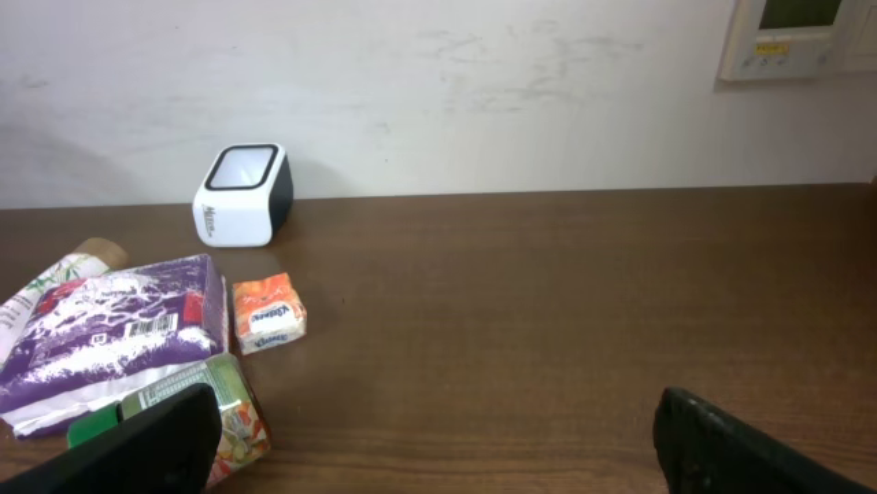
The distance separating the orange pack from the fingertips is 0.309 m.
